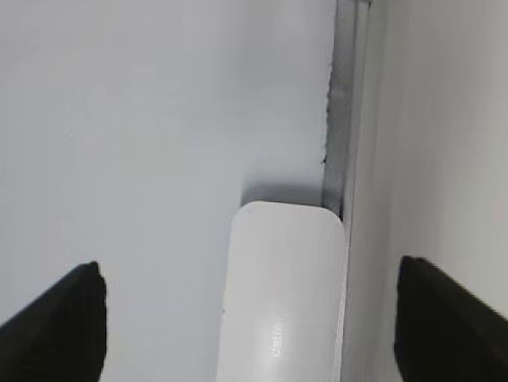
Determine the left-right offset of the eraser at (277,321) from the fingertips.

right: 20 millimetres

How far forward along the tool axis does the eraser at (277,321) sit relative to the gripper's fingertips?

144 millimetres

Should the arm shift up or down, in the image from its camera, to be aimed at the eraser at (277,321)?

down

